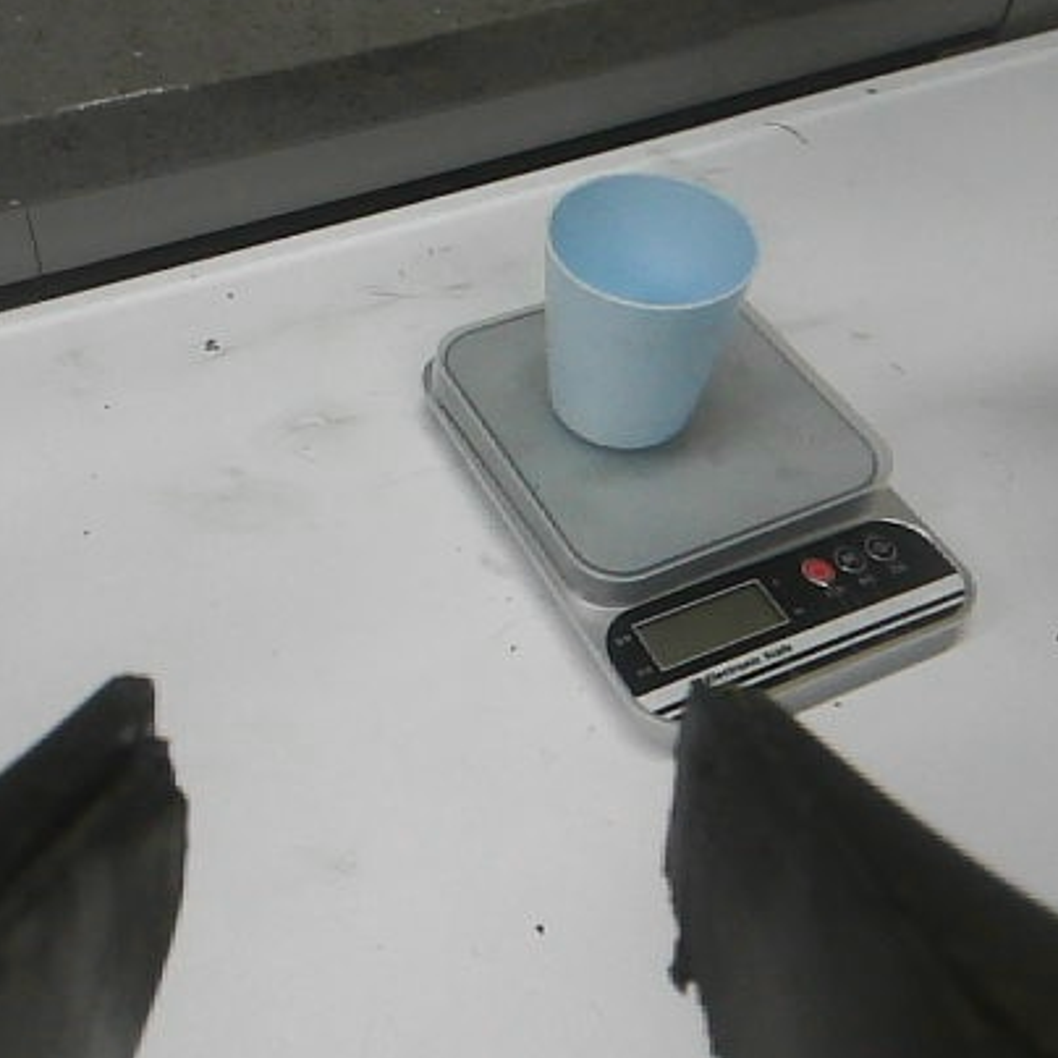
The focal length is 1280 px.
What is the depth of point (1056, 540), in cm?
52.0
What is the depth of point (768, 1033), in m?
0.098
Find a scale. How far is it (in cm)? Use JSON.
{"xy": [745, 553], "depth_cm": 47.4}
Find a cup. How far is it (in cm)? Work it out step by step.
Pixel: (653, 257)
Endpoints: (652, 176), (652, 446)
Size in pixels = 446 − 176 = 270 px
Actual size ≈ 9.9 cm
Depth = focal length × actual size / size in pixels = 1280 × 9.9 / 270 = 46.9 cm
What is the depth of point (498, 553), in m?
0.504
